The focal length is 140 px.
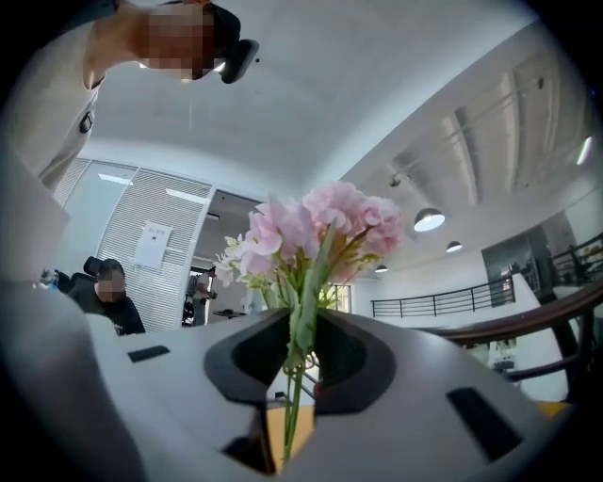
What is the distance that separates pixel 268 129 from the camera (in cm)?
171.9

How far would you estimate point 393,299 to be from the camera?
4678mm

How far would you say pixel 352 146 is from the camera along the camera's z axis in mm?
1004

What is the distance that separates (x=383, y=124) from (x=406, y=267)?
5.344 metres

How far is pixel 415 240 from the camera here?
443.3 cm

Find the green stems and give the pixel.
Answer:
[294, 377]

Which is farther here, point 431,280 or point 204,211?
point 431,280

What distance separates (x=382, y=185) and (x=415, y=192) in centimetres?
97.0

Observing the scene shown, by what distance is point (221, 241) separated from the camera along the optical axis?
11.942 ft

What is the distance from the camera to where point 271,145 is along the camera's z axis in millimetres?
1947

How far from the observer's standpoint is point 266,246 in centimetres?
9.7

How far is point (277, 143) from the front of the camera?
6.317 feet

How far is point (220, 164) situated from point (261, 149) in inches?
29.09

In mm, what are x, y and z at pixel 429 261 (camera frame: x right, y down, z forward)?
(4315, 739, 3882)

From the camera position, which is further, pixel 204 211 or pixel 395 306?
pixel 395 306

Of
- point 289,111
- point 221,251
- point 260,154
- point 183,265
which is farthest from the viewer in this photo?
point 221,251

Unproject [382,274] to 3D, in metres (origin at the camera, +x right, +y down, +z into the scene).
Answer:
(3.310, 1.455, 5.399)

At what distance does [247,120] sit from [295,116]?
26.67 inches
